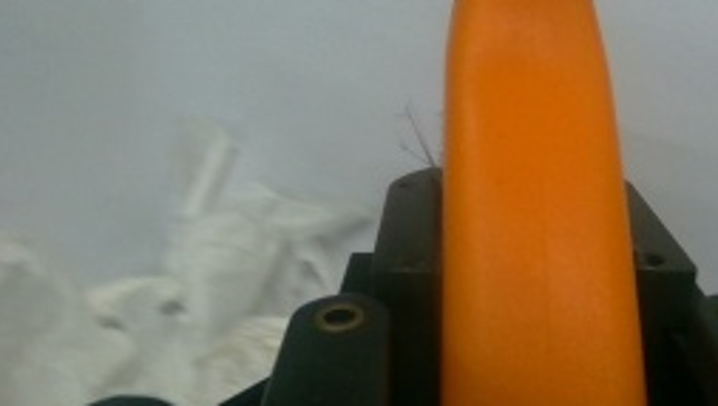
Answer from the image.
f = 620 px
Between pixel (571,95) and pixel (276,61), the one closer to the camera is pixel (571,95).
Pixel (78,129) is at a depth of 251 millimetres.
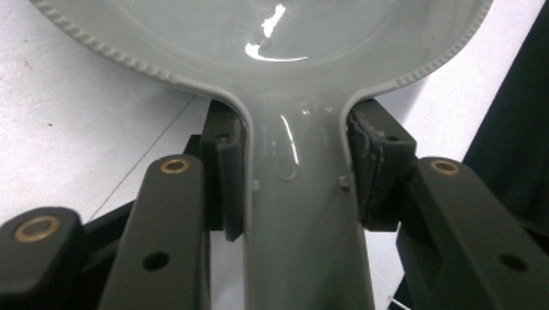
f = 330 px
Between pixel (57,30) and pixel (261,265), the one closer to the camera is pixel (261,265).
Pixel (329,183) is at a depth of 91 millimetres.
